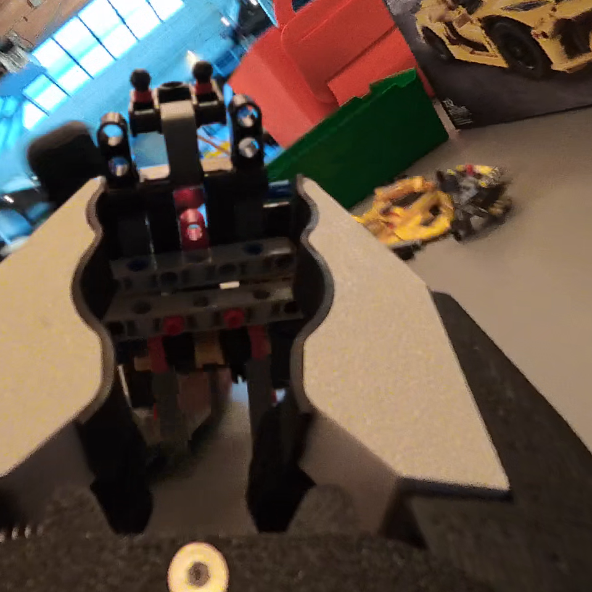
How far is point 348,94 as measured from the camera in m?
0.840

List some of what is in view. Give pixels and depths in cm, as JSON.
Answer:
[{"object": "grey table", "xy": [576, 315], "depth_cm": 28.8}, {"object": "red container", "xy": [320, 39], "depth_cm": 80.2}, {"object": "green bin", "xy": [359, 142], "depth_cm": 65.1}]

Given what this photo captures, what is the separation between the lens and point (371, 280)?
0.325ft

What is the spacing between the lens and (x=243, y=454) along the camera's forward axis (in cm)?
36.0

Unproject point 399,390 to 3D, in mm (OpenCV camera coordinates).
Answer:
(14, 13, 80)

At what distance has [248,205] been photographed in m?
0.130

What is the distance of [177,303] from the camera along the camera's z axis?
13.5 cm

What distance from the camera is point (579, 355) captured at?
26.5 cm

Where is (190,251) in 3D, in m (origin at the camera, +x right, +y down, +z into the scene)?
(-0.030, -0.013, 0.133)

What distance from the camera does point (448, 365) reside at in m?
0.085

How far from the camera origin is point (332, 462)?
2.92 inches
